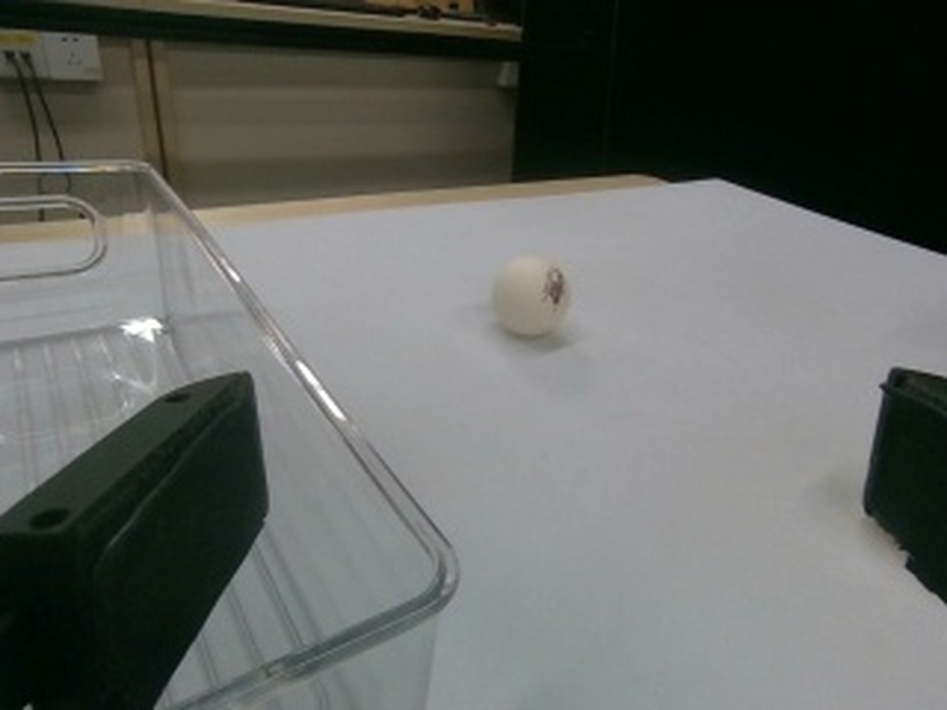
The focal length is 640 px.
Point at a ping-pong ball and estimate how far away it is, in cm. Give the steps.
Position in the image: (534, 285)
Edge pixels: (492, 297), (569, 297)
Size in the image = 569 − 492 = 77 px
Real size ≈ 3.7 cm
Depth = focal length × real size ÷ size in the image = 640 × 3.7 ÷ 77 = 30.8 cm
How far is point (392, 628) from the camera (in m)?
0.092
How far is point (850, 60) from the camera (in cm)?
95.9
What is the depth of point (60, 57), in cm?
118.0
